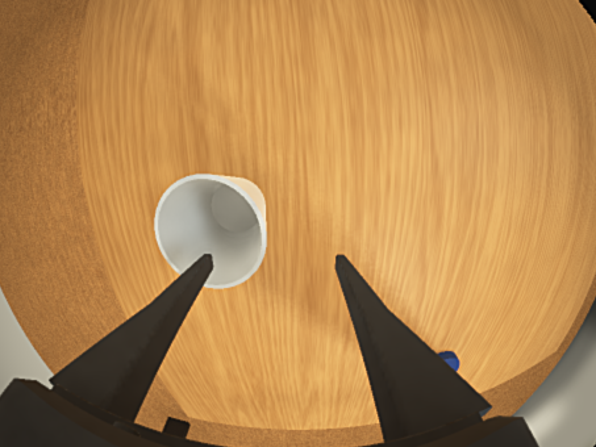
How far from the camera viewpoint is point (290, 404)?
330mm

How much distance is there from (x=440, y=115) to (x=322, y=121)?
12.4 cm

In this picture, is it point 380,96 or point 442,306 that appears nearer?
point 380,96

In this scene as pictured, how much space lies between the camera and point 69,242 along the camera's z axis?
3.272 ft

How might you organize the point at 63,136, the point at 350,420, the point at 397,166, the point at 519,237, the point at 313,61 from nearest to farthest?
the point at 313,61 → the point at 397,166 → the point at 519,237 → the point at 350,420 → the point at 63,136

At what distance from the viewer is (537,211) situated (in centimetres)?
21.7

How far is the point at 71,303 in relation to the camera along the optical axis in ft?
3.822

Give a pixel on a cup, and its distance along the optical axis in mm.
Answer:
[213,226], 214 mm

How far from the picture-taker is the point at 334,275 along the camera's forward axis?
0.803 feet

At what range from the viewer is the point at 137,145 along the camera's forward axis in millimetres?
201

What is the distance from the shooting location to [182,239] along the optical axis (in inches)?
6.66

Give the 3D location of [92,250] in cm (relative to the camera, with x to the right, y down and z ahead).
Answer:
(-122.4, 14.7, 100.9)

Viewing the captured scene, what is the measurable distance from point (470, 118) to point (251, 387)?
0.481m

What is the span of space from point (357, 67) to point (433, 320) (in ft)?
1.045

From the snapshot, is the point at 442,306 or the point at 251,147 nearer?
the point at 251,147

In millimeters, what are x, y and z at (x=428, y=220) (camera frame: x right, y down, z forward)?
(140, -5, 225)

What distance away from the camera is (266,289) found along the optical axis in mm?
251

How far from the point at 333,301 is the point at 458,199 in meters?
0.185
